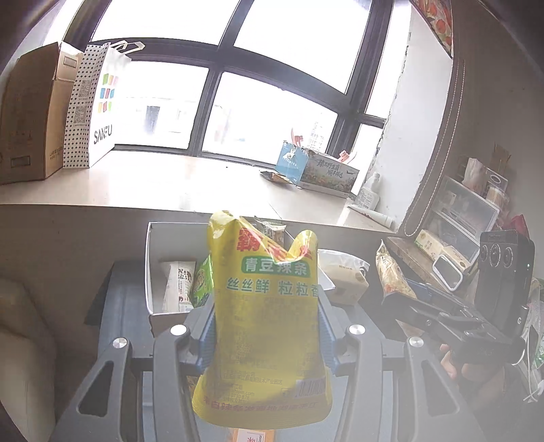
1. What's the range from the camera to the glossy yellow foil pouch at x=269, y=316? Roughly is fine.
9 cm
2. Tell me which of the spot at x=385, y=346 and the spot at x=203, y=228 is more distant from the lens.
the spot at x=203, y=228
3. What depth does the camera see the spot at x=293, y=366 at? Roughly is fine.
8 cm
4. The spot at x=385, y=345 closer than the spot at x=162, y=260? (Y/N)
Y
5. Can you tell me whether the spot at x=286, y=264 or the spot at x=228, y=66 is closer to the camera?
the spot at x=286, y=264
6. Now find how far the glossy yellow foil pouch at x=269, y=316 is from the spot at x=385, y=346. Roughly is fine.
5 cm
